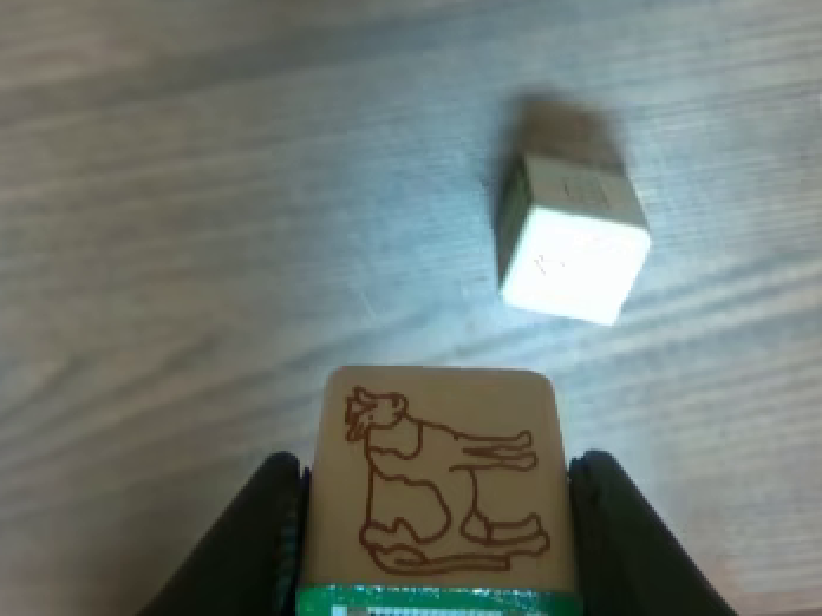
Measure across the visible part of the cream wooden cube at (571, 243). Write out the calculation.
True size: about 4.0 cm
Opposite edges: (557, 315), (587, 167)
Apparent size = sqrt((587 - 557)^2 + (315 - 167)^2) = 151 px
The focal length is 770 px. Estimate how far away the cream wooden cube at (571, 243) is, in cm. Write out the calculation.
Distance from the camera = focal length * true size / apparent size = 770 * 4.0 / 151 = 20.4 cm
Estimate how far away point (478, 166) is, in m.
0.212
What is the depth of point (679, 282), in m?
0.232
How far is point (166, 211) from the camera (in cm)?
22.2
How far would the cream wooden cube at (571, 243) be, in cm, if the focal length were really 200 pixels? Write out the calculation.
Distance from the camera = focal length * true size / apparent size = 200 * 4.0 / 151 = 5.3 cm
